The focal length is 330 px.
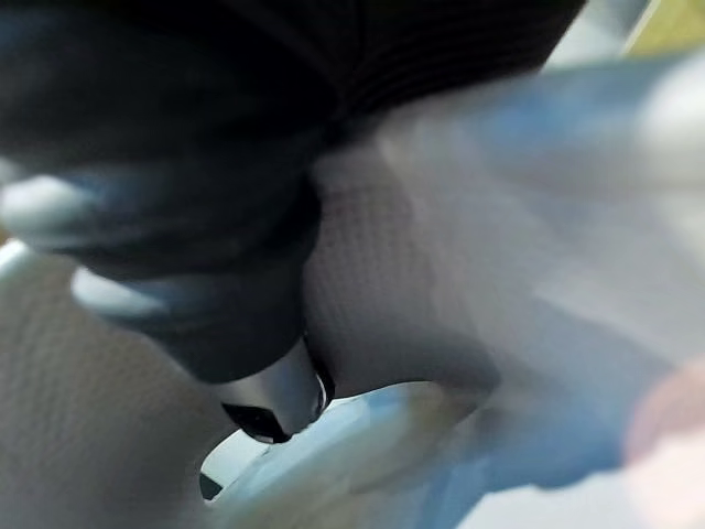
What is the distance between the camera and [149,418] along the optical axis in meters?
0.07

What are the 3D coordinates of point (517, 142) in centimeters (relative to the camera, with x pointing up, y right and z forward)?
(1.9, 2.4, 4.7)

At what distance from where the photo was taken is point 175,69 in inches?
1.25

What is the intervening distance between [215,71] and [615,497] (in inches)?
4.38

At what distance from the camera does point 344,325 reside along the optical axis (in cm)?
7.6

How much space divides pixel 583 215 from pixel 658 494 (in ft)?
0.23

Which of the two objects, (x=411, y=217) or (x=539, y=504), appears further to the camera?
(x=539, y=504)

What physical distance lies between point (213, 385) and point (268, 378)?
11 mm

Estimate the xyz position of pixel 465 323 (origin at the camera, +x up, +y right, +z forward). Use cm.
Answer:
(-1.0, 2.7, 7.3)

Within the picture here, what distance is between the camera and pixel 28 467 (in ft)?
0.21

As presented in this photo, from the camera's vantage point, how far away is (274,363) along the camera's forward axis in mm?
68

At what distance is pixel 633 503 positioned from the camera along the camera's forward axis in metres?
0.07

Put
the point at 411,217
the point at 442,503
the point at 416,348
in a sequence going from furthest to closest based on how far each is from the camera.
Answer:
the point at 442,503 > the point at 416,348 > the point at 411,217

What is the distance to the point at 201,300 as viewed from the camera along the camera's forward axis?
4.9cm

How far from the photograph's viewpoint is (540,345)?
0.07 meters

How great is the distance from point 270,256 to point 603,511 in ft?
0.32

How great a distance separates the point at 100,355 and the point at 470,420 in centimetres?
9.2

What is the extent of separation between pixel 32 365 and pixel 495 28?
0.09 metres

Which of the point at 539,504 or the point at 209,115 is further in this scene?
the point at 539,504

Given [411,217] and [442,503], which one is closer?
[411,217]

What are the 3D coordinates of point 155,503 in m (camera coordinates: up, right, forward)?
(-0.060, -0.051, 0.089)

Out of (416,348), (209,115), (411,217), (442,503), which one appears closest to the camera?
(209,115)

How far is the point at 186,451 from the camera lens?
89 mm
